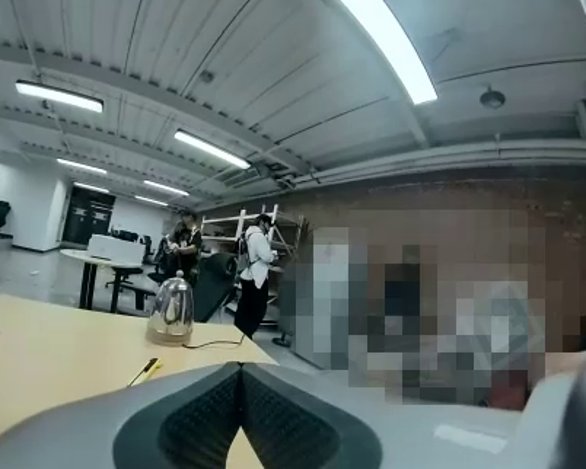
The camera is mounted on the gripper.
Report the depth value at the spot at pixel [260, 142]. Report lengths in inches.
about 119.2 inches
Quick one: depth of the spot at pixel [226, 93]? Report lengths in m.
about 2.237 metres
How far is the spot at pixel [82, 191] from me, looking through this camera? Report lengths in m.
about 3.657 metres
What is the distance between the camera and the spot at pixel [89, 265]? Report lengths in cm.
about 169.0 centimetres
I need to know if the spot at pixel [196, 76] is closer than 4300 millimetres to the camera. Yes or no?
yes
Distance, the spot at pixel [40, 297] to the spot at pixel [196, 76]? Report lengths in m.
about 3.386 metres
